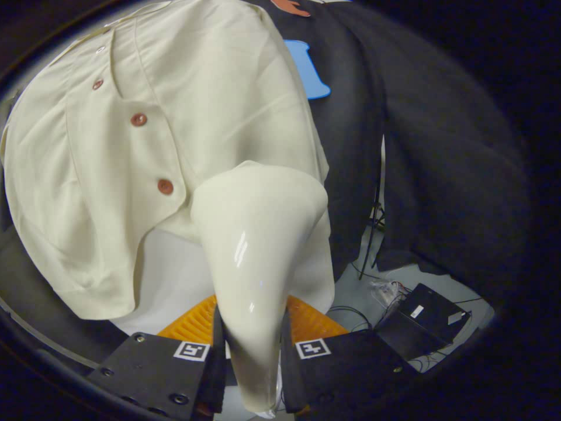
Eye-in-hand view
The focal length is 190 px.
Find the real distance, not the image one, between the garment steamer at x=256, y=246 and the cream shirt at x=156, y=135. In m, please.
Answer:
roughly 0.137 meters
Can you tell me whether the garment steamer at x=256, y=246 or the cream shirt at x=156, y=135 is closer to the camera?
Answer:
the garment steamer
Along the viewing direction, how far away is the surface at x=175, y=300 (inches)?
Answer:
roughly 6.8 inches
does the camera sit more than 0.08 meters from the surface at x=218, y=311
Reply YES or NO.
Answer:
YES
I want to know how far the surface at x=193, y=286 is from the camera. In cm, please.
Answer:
roughly 17.9 centimeters
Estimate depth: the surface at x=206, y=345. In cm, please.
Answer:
roughly 5.9 centimeters
